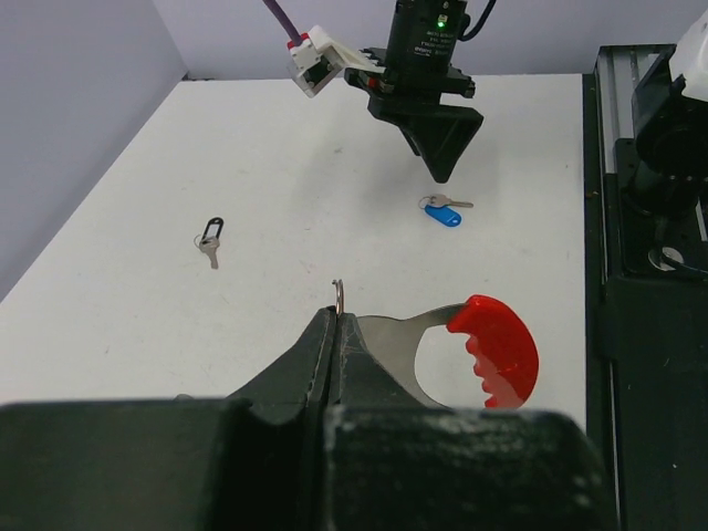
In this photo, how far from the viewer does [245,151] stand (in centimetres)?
66.2

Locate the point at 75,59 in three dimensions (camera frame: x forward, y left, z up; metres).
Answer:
(0.643, 0.413, 0.316)

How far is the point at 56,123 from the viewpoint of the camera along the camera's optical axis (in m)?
0.631

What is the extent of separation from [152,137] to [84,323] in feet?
1.177

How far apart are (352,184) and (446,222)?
0.465ft

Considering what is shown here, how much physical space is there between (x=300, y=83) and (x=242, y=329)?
26.0cm

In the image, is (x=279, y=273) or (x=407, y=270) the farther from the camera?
(x=279, y=273)

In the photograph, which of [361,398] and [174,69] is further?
[174,69]

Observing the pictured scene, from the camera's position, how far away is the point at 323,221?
21.44 inches

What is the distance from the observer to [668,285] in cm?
41.0

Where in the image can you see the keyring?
(340, 297)

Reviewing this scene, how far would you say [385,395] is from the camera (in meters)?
0.079

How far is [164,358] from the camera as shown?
1.547ft

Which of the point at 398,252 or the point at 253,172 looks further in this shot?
the point at 253,172

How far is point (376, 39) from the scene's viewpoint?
711 mm

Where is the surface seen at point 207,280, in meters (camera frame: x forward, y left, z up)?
(0.526, 0.175, -0.012)

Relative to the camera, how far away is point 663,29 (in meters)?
0.596

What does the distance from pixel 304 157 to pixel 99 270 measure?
1.040 feet
